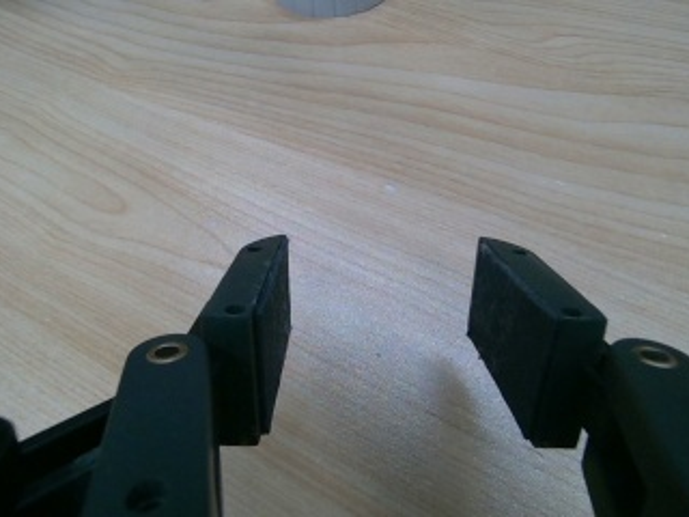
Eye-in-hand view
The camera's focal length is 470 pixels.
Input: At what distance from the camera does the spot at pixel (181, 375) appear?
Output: The spot at pixel (181, 375) sits about 63 mm away.
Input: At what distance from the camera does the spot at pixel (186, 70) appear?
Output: The spot at pixel (186, 70) sits about 195 mm away.
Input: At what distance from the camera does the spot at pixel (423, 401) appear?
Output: The spot at pixel (423, 401) sits about 115 mm away.
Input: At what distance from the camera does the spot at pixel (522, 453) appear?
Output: The spot at pixel (522, 453) sits about 108 mm away.
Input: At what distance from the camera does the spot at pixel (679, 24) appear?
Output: The spot at pixel (679, 24) sits about 201 mm away.
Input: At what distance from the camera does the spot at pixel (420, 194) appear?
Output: The spot at pixel (420, 194) sits about 152 mm away.
